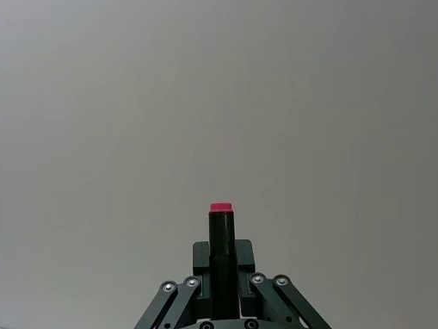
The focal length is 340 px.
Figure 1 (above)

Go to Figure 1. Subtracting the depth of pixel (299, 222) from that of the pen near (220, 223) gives -189 millimetres.
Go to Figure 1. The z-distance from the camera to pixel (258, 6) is 311 millimetres.
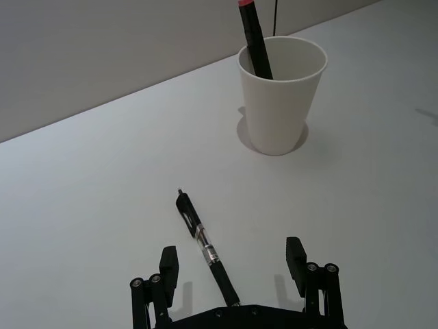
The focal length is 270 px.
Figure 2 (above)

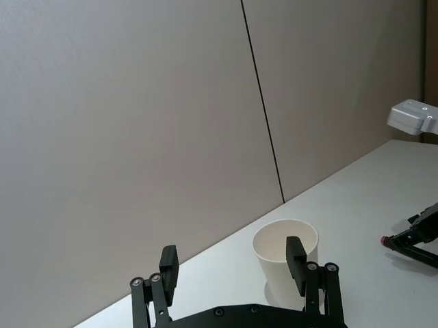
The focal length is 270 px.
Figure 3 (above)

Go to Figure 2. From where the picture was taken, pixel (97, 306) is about 228 millimetres away.
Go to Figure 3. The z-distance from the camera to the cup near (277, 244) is 388 millimetres.
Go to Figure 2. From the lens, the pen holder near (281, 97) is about 258 millimetres away.
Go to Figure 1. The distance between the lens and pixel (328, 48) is 298 millimetres.
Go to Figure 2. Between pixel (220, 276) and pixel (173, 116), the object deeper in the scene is pixel (173, 116).
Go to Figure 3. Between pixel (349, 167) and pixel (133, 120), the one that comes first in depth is pixel (133, 120).
